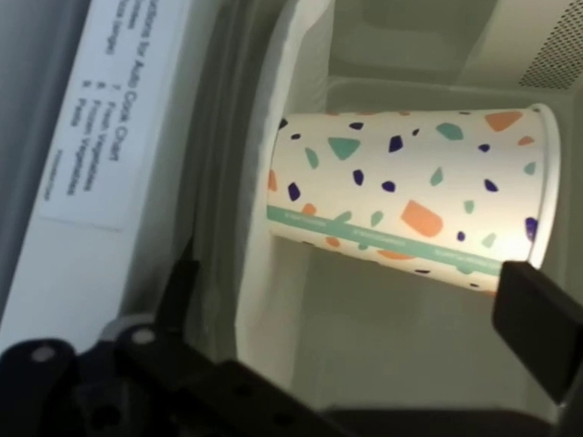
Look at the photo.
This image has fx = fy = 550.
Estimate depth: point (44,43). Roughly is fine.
roughly 16 centimetres

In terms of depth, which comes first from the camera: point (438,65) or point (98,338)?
point (98,338)

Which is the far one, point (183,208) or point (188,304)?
point (183,208)

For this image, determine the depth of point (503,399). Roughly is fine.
roughly 39 centimetres

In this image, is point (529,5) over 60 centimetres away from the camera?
no

